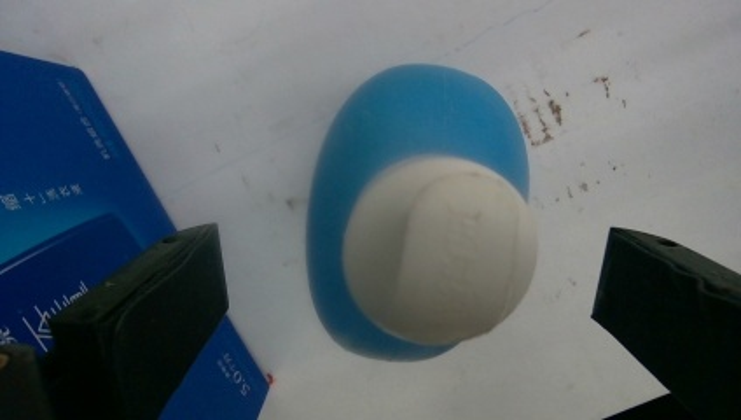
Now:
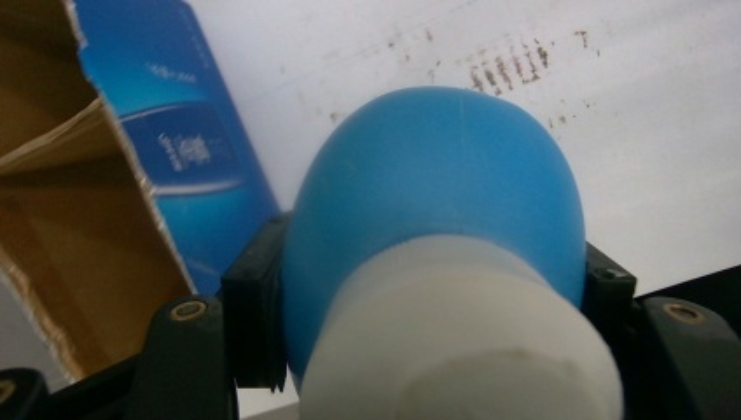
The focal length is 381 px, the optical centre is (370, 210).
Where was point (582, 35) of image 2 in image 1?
[604, 83]
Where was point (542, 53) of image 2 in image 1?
[555, 107]
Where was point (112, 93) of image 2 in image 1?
out of view
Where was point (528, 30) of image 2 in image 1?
[536, 80]
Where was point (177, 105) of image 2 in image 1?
[37, 251]
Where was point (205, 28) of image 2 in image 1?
[106, 100]
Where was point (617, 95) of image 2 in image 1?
[650, 153]
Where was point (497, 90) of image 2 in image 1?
hidden
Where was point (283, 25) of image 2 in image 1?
[214, 90]
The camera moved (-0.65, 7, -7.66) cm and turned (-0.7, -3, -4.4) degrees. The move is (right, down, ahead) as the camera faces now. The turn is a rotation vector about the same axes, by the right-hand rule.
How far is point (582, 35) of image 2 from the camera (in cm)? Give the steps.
Same point in image 1: (604, 83)
Lens distortion: small
Without the rotation = (604, 83) rotated by (0.7, 3, 4.4) degrees = (643, 93)
Disparity in x = 643 - 582 = 61 px
Pixels from centre = 643 - 370 = 273 px
Depth = (focal length * move right - pixels from centre * move ahead) / disparity = (381 * (-0.65) - 273 * (-7.66)) / 61 = (-247.65 - (-2091.18)) / 61 = 1843.53 / 61 = 30.2 cm
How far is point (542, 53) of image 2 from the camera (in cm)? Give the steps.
Same point in image 1: (555, 107)
Lens distortion: small
Without the rotation = (555, 107) rotated by (0.7, 3, 4.4) degrees = (589, 115)
Disparity in y = 115 - 53 = 62 px
Pixels from centre = 115 - 210 = -95 px
Depth = (focal length * move down - pixels from centre * move ahead) / disparity = (381 * 7 - (-95) * (-7.66)) / 62 = (2667 - 727.7) / 62 = 1939.3 / 62 = 31.3 cm
